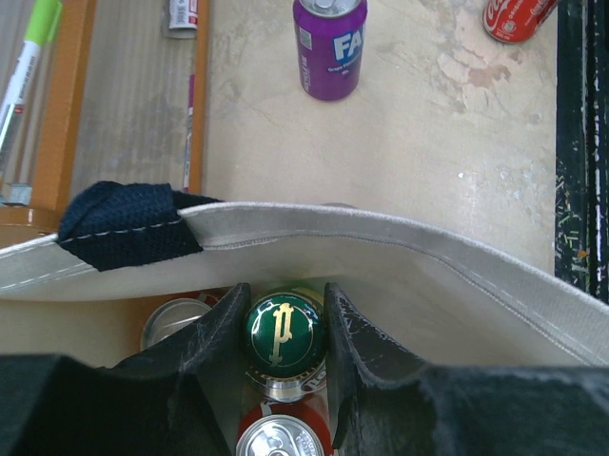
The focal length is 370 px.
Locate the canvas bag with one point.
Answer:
(410, 261)

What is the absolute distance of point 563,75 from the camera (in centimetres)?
41.4

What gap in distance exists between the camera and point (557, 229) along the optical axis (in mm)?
371

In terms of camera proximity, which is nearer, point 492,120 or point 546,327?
point 546,327

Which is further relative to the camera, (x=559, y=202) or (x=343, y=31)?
(x=559, y=202)

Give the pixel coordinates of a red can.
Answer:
(282, 440)

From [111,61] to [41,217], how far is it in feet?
1.005

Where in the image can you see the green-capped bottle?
(284, 332)

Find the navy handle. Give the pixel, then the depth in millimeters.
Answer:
(124, 224), 104 millimeters

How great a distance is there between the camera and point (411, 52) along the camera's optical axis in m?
0.424

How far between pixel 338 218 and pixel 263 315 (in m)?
0.038

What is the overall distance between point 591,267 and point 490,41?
273mm

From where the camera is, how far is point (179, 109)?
0.409 metres

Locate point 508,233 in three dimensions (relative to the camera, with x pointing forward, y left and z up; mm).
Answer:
(368, -200, -2)

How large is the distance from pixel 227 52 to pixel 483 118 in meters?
0.299

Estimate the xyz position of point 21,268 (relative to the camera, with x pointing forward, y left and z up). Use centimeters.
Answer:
(11.5, 9.1, -1.2)

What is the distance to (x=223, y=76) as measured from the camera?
0.420 metres

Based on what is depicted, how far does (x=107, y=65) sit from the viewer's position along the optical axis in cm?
42.6

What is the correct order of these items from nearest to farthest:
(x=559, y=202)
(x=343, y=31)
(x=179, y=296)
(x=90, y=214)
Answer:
(x=90, y=214) → (x=179, y=296) → (x=343, y=31) → (x=559, y=202)

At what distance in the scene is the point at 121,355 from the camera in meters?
0.224

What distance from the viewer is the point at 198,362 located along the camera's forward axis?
0.073 m
